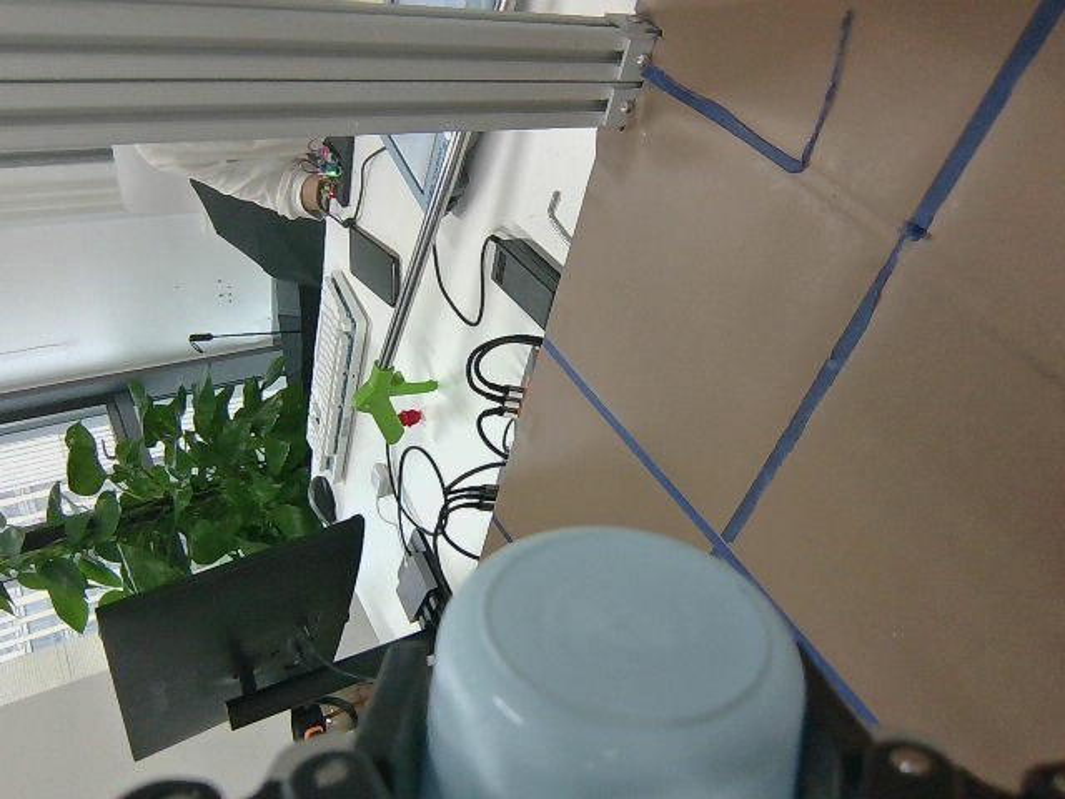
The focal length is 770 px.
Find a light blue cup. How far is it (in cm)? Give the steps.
Pixel: (616, 666)
Endpoints: (436, 663), (799, 663)
Span in the image = 799 - 436 = 363 px
True span ~ 5.5 cm
Distance from the camera = focal length * true span / span in the image = 770 * 5.5 / 363 = 11.7 cm
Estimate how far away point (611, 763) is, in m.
0.100
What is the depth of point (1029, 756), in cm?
38.6
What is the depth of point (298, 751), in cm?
11.3
